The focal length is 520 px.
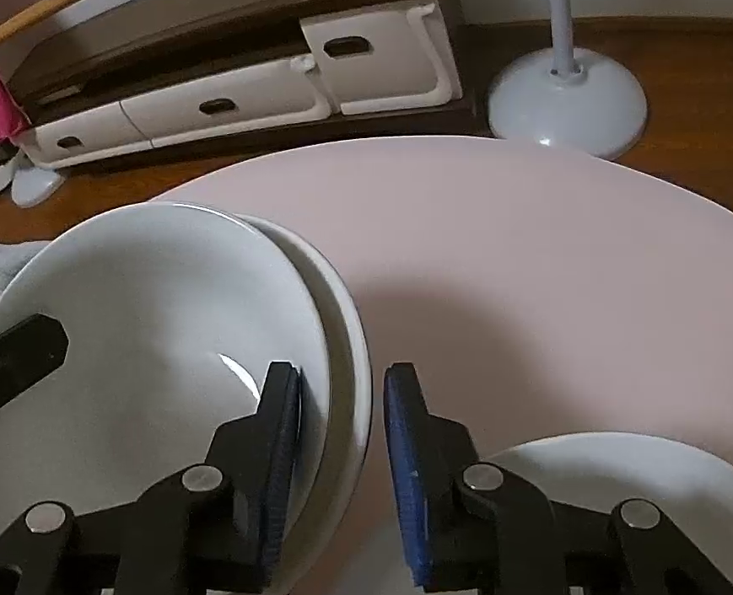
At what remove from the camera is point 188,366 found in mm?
153

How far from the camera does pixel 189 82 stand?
102.3 centimetres

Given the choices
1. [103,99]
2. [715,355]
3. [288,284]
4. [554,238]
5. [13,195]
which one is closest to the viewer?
[288,284]

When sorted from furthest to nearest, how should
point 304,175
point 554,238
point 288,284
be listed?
point 304,175 → point 554,238 → point 288,284

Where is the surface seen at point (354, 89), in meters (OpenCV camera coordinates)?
(-0.021, -0.418, 0.992)

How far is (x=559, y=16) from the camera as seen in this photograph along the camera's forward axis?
31.43 inches

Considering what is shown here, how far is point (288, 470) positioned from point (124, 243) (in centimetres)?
8.7

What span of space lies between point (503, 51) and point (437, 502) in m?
1.207

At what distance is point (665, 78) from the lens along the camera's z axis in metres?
0.933

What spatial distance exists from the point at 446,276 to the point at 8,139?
1709mm

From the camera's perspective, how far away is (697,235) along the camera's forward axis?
153 mm

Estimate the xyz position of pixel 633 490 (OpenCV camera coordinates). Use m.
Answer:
(0.054, 0.040, 0.090)

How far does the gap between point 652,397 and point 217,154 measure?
1.288 meters

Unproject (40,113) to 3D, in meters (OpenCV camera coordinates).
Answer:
(-0.943, -0.515, 1.221)

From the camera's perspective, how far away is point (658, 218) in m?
0.161

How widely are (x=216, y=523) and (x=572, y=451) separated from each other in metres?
0.067

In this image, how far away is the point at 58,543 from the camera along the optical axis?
0.056m

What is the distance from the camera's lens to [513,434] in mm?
148

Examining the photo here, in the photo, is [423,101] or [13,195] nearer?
[423,101]

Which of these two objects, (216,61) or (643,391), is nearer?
(643,391)

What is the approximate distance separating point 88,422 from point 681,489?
157mm

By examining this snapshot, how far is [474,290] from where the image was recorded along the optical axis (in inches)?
6.82
